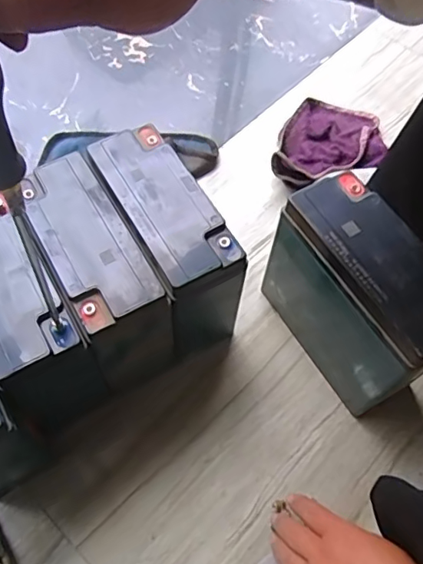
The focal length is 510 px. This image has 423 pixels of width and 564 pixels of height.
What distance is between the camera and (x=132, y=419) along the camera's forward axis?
533mm

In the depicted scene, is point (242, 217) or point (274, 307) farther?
point (242, 217)

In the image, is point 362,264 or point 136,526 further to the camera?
point 136,526

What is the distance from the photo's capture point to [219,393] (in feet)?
1.791

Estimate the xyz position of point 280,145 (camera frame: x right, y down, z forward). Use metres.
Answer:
(0.091, -0.182, 0.704)

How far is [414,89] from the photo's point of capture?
782 millimetres

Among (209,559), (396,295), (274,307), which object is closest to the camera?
(396,295)

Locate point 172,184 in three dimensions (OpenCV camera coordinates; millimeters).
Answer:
(-36, -87, 461)

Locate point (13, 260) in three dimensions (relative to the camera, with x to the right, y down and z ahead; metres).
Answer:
(-0.166, -0.018, 0.418)

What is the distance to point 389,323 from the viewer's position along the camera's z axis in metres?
0.404

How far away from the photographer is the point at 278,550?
0.431 metres

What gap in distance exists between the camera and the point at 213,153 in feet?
2.277

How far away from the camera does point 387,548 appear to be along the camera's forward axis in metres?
0.369

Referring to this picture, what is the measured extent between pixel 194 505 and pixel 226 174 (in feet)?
1.351

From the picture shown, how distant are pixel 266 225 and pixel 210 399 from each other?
23.6 centimetres

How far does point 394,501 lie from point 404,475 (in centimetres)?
12.6

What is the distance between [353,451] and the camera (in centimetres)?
51.9

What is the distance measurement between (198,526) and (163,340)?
0.183m

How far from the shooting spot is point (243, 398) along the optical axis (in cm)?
54.4

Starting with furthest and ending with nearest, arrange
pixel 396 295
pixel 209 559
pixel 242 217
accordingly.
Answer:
pixel 242 217 > pixel 209 559 > pixel 396 295

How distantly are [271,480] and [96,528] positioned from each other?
17.7cm

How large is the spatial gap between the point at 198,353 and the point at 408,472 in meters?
0.241

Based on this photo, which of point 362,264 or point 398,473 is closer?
point 362,264
